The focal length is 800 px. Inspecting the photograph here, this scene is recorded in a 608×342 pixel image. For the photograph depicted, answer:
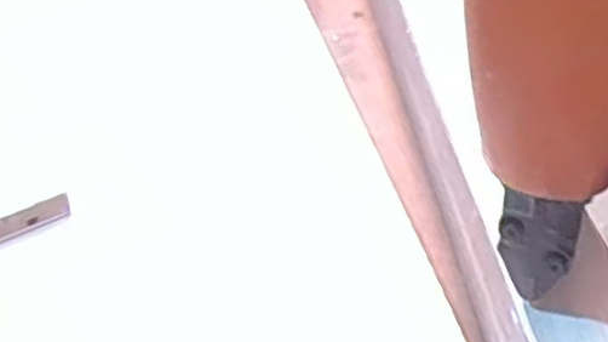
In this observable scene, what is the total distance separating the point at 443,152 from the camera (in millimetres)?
388

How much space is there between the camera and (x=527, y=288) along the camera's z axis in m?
0.299

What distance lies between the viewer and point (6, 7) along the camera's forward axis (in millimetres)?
574

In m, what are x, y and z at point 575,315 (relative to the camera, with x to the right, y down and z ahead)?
(0.105, 0.056, 0.308)

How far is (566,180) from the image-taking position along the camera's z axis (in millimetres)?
240

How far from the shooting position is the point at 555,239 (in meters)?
0.278

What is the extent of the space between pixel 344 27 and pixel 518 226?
27.3 centimetres

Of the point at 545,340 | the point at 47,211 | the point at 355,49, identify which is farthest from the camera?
the point at 355,49

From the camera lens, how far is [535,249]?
0.283 meters

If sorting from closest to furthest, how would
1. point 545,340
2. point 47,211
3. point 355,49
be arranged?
point 545,340 < point 47,211 < point 355,49

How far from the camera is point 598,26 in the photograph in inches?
7.60

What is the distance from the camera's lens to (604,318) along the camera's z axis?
30.6 cm

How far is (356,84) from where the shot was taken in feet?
1.603

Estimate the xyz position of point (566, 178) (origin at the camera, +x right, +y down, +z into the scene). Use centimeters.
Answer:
(7.9, 0.2, 24.0)

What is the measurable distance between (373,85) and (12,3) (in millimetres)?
277

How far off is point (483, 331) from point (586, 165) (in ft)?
0.513

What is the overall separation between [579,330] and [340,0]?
30.7 centimetres

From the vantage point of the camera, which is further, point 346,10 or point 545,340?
point 346,10

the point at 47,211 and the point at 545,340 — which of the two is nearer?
the point at 545,340

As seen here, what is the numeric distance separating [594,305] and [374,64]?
0.231 metres

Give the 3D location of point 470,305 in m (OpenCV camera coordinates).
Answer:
(0.080, 0.065, 0.385)
